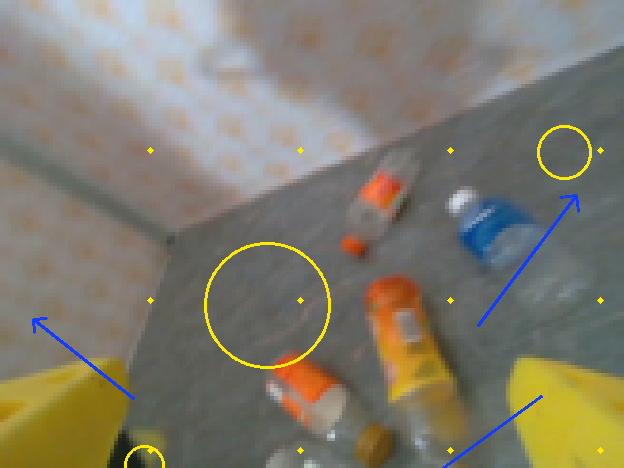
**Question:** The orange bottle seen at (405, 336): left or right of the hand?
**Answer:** Right.

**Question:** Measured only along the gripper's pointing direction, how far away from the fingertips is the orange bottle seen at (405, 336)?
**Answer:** 0.221 meters.

